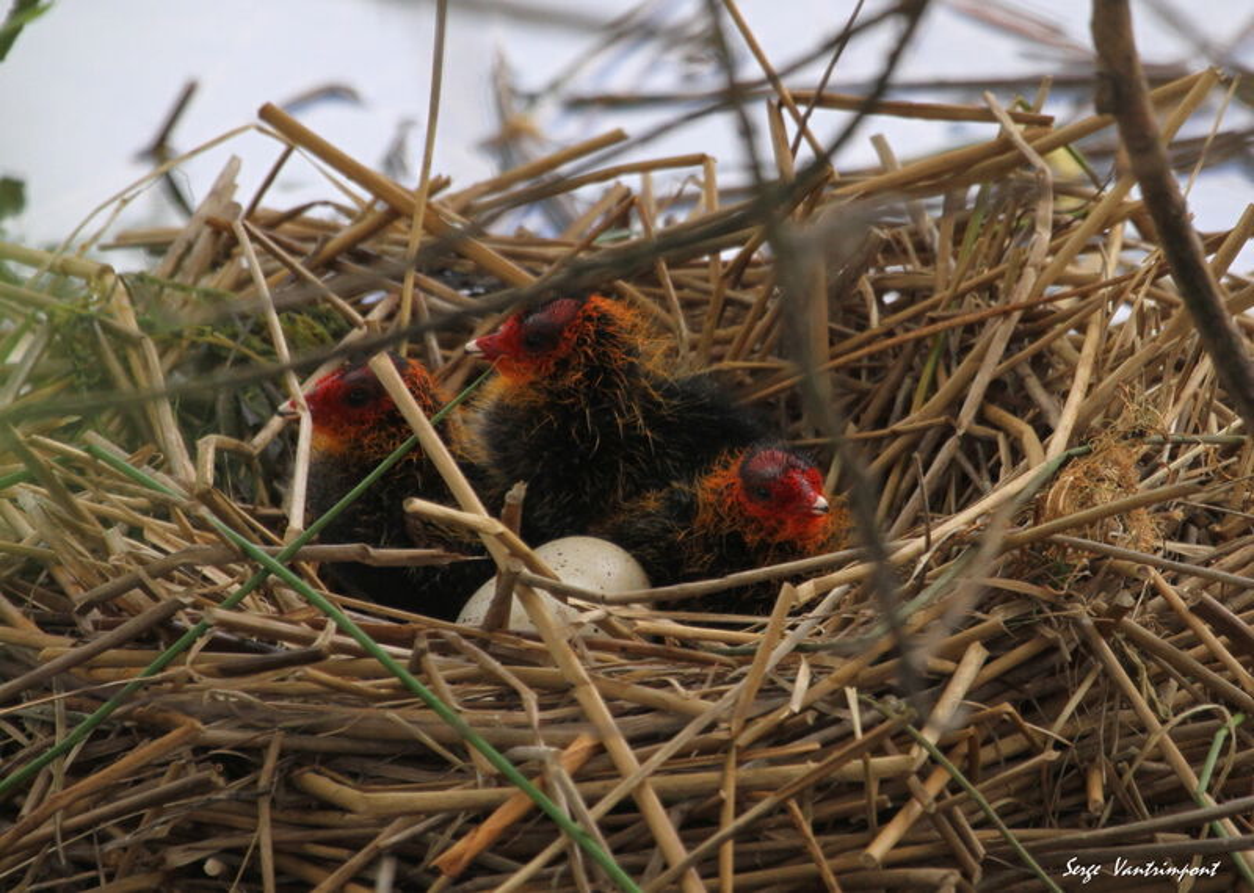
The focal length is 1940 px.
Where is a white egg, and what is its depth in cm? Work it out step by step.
Pixel: (572, 571)
Edge pixels: (458, 616), (630, 556)
Apparent size = √((630 - 458)² + (616 - 556)²) = 182 px
Physical size ≈ 4.8 cm
Distance = focal length × physical size / apparent size = 1940 × 4.8 / 182 = 51.2 cm
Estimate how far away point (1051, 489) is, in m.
0.439
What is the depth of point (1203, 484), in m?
0.479
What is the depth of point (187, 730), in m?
0.409
